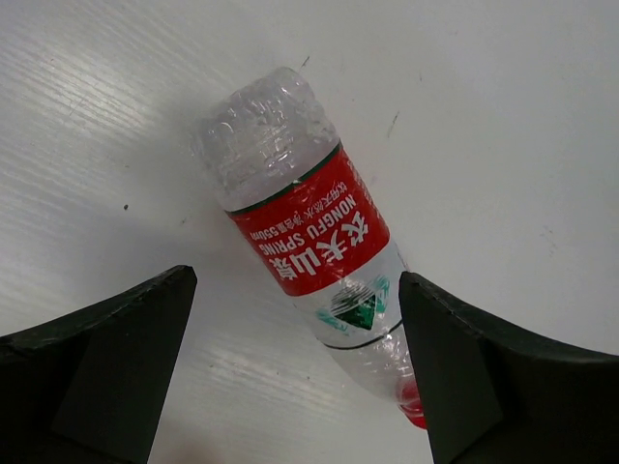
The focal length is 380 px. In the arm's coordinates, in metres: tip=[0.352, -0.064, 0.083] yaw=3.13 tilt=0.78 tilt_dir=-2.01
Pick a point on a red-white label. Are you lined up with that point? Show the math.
Red-white label: pixel (319, 229)
Where the gripper would land if lowered straight down: (279, 265)
Error right in the picture: about 0.013 m
Error up in the picture: about 0.017 m
Picture right, in the arm's axes = (cos(yaw), sin(yaw)) = (cos(3.13), sin(3.13)) = (-1.000, 0.012)
Picture up, in the arm's axes = (-sin(yaw), cos(yaw)) = (-0.012, -1.000)
Move = error right * picture right + error up * picture up = 0.013 * (-1.000, 0.012) + 0.017 * (-0.012, -1.000) = (-0.013, -0.017) m
New position = tip + move = (0.352, -0.064) + (-0.013, -0.017) = (0.339, -0.081) m
Length of the move = sqrt((-0.013)^2 + (-0.017)^2) = 0.021 m
Lined up (within 0.02 m)? 0.021 >= 0.02, so no
